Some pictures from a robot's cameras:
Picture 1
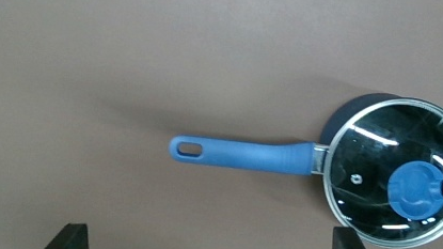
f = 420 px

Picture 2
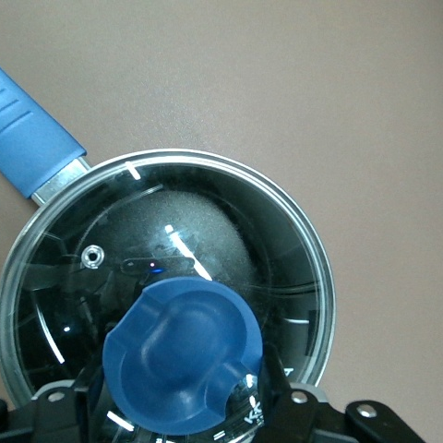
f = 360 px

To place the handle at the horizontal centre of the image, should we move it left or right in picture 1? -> left
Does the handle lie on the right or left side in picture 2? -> left
